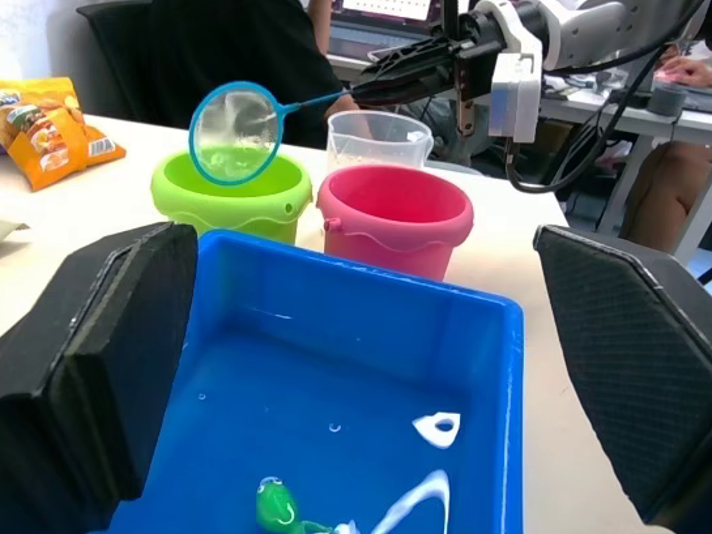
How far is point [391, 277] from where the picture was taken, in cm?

29.6 cm

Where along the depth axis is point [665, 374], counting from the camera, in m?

0.066 m

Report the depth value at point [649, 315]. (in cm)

6.8 cm

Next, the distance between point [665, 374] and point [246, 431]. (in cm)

24.7 cm

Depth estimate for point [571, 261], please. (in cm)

8.8 cm

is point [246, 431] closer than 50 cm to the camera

yes

